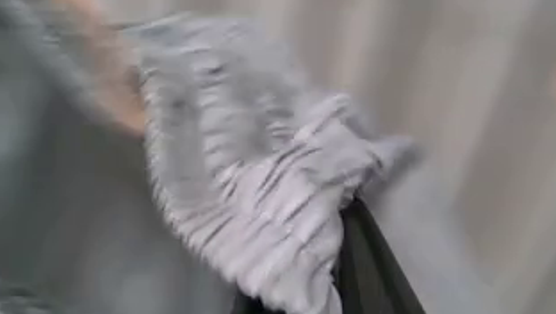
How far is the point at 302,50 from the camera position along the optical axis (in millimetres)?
1082

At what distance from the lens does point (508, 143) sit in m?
0.981

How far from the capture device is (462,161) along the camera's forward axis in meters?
1.034

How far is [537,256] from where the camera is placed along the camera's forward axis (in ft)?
3.417

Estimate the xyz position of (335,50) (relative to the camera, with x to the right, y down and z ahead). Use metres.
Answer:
(0.103, -0.187, 1.058)

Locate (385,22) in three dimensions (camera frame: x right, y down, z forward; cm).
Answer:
(17.9, -22.1, 99.0)

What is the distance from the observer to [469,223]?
3.517 ft

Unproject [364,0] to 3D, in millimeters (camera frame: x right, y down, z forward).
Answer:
(143, -256, 992)

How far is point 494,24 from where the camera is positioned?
0.909m

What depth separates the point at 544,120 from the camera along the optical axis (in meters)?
0.934

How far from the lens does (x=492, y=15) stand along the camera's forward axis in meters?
0.903

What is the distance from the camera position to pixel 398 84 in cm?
103.1
